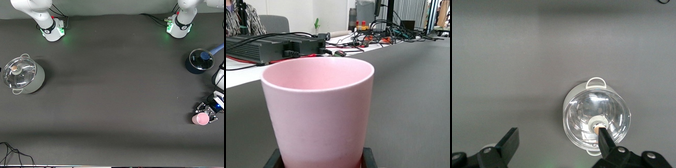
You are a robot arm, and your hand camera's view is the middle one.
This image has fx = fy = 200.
The pink cup at (318, 128) has a depth from the camera of 3.9 in.
The distance between the lens and the spot at (292, 56) is 23.7 in.
Comparing the spot at (249, 104) with the spot at (288, 98), the object at greater depth is the spot at (249, 104).
The estimated distance from the spot at (385, 62) to the spot at (249, 104) is 16.5 in.
